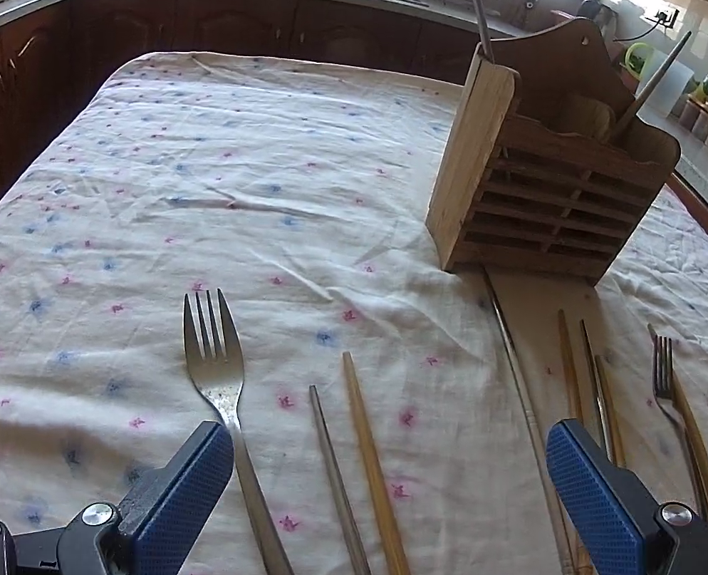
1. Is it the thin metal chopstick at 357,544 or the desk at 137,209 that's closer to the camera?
thin metal chopstick
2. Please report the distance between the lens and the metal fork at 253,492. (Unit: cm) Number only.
16.4
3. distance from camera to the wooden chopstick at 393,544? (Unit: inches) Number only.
6.2
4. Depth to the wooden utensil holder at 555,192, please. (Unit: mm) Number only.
256
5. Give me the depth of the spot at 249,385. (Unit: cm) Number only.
20.3
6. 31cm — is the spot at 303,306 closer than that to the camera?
yes
